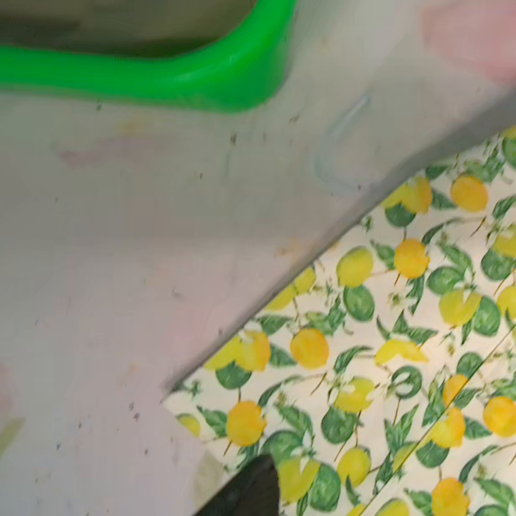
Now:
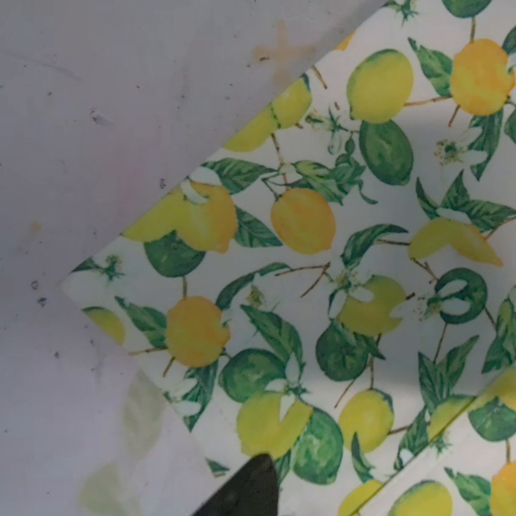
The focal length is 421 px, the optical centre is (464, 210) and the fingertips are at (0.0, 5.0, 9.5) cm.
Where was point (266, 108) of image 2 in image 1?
[289, 284]
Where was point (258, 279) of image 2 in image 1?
[283, 386]
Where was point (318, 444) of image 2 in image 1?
[325, 486]
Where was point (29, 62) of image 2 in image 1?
[131, 262]
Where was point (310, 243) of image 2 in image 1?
[314, 361]
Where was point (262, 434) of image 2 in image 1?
[289, 485]
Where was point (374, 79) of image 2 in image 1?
[351, 263]
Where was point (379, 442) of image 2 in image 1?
[362, 479]
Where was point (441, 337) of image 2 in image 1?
[396, 408]
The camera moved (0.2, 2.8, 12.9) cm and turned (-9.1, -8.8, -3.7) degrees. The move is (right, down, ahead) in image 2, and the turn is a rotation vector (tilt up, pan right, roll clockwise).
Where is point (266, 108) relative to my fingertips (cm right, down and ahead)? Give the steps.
Match in image 1: (289, 284)
Lens distortion: small, but non-square pixels can throw off triangulation
Estimated depth ~ 15.5 cm
Right of the camera ~ -7.3 cm
Down from the camera ~ -3.5 cm
Offset = (right, down, depth) - fingertips = (-7.3, -3.5, 15.5) - (0.0, 5.0, 9.5) = (-7.3, -8.5, 6.0) cm
Between the fingers? no
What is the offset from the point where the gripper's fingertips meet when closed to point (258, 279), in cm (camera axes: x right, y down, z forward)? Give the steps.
Match in image 1: (283, 386)
Lens distortion: small
With the camera's turn undone = (283, 386) rotated by (9.1, 8.8, 3.7) degrees = (354, 296)
Parallax in x = 354 - 258 = 96 px
Pixels from centre = 354 - 464 = -110 px
Depth = (focal length * move right - pixels from centre * move ahead) / parallax = (421 * 0.2 - (-110) * 12.9) / 96 = (84.2 - (-1419)) / 96 = 1503.2 / 96 = 15.7 cm
Right of the camera ~ -7.6 cm
Down from the camera ~ 2.4 cm
Offset = (right, down, depth) - fingertips = (-7.6, 2.4, 15.7) - (0.0, 5.0, 9.5) = (-7.6, -2.6, 6.2) cm
Between the fingers? no
